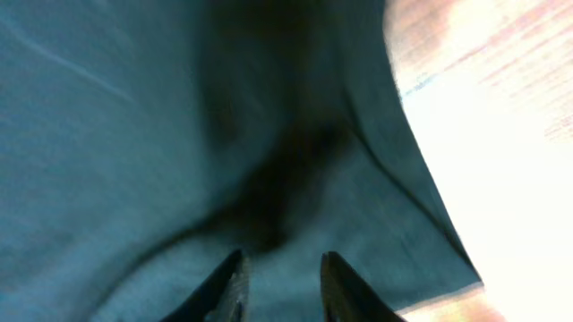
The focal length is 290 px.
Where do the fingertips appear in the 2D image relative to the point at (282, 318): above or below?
above

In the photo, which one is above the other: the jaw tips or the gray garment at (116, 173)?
the gray garment at (116, 173)

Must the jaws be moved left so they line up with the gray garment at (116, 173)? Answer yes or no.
yes

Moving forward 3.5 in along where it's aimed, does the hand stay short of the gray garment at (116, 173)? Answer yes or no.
no

